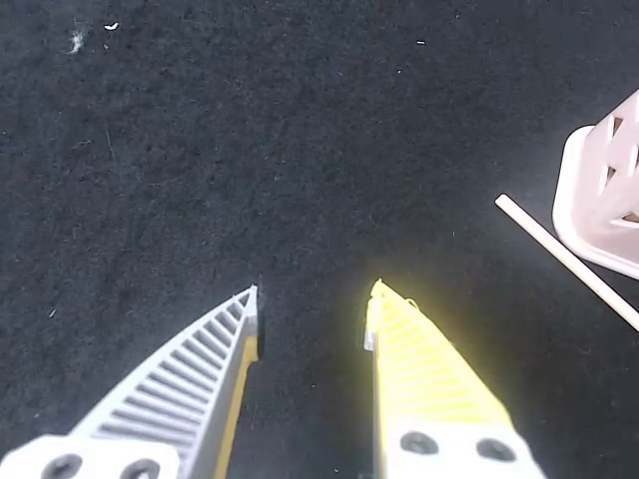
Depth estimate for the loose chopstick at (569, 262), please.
approx. 7.9 inches
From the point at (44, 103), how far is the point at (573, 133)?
approx. 9.8 inches
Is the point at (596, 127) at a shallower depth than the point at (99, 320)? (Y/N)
N
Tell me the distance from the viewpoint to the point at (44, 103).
approx. 8.0 inches
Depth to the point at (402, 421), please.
approx. 3.3 inches
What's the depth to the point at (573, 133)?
approx. 8.8 inches
